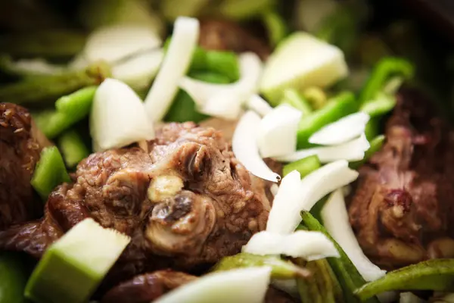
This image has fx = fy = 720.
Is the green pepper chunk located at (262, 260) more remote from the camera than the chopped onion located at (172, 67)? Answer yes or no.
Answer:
No.
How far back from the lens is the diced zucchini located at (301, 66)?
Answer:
It's 29.8 cm away.
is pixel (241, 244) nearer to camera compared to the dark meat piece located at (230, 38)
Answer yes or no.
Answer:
Yes.
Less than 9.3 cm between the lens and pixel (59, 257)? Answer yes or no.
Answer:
No.
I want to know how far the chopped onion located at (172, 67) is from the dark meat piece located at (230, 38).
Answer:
I'd say 5.2 cm.
